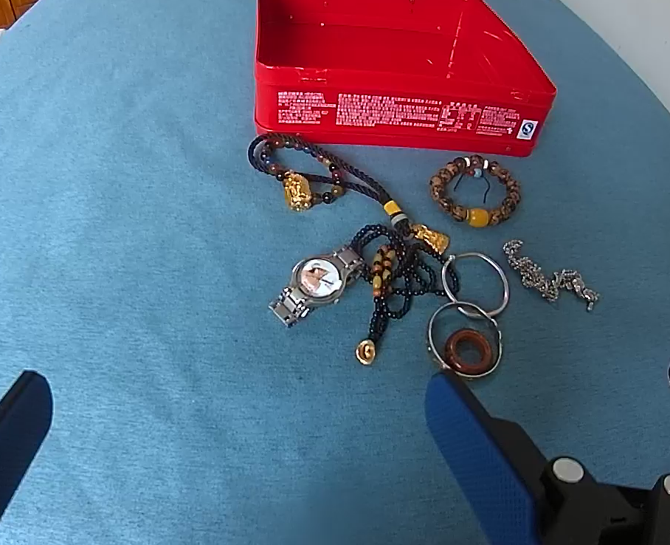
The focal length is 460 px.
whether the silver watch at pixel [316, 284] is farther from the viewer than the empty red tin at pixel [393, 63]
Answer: no
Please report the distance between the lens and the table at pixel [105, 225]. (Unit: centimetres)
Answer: 27.1
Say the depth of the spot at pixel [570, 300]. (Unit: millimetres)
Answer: 284
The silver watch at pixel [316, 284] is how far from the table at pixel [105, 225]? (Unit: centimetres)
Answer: 14.6
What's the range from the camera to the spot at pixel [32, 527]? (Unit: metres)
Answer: 0.160
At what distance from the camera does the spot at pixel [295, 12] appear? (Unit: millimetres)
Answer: 452
